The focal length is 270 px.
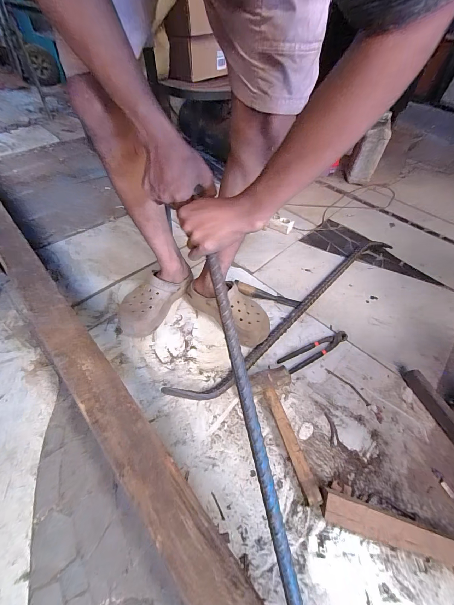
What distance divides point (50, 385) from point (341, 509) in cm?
66.3

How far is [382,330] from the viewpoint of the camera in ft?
2.67

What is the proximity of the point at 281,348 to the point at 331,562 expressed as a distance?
0.42 m

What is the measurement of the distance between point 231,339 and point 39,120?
2.42m

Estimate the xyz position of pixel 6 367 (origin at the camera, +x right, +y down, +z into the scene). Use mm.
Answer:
(-527, 155, 636)

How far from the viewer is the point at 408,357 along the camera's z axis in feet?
2.50

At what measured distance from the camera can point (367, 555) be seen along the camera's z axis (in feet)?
1.59

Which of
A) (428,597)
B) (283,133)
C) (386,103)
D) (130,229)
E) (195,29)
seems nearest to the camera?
(386,103)

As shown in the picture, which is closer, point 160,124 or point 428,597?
point 160,124

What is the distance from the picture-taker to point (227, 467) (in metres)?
0.55

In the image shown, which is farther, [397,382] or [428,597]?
[397,382]

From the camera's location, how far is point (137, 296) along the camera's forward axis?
0.71 m

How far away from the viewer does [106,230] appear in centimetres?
101.3

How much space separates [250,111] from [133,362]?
588mm

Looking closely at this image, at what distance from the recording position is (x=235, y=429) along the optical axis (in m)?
0.59

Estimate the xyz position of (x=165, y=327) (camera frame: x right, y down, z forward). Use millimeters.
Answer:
(-174, 68, 749)

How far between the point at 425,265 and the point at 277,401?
91.8 cm

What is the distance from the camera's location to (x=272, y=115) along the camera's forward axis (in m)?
0.40

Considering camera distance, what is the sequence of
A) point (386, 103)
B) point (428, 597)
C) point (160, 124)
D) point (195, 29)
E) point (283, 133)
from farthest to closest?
point (195, 29)
point (428, 597)
point (283, 133)
point (160, 124)
point (386, 103)

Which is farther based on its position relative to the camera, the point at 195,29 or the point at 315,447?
the point at 195,29

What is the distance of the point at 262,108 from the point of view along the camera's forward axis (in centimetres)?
39.0

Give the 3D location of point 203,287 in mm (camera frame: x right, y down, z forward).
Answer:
(-66, -43, 730)

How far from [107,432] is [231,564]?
0.27 metres
